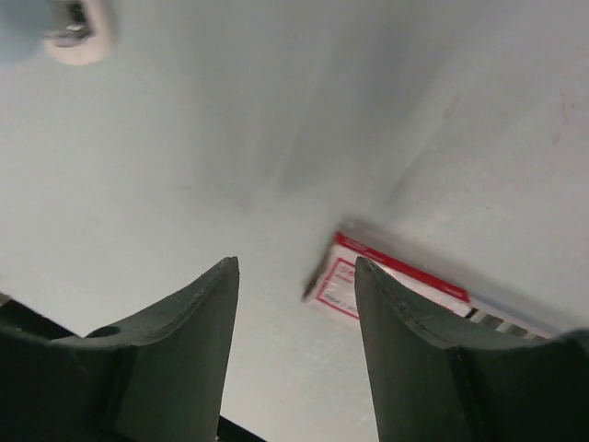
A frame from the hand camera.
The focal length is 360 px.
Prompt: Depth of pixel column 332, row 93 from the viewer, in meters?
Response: It's about 0.142 meters away.

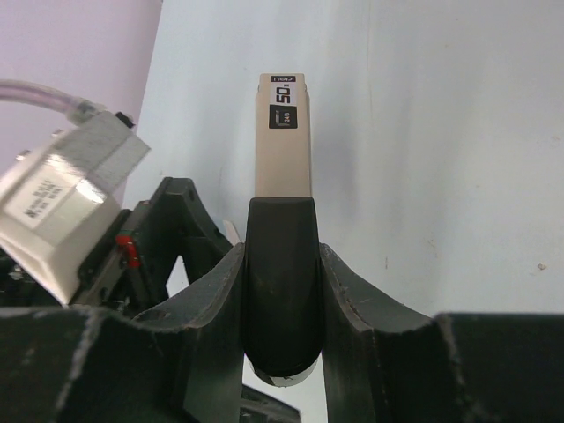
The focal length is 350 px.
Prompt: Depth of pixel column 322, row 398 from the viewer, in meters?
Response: It's about 0.294 meters away.

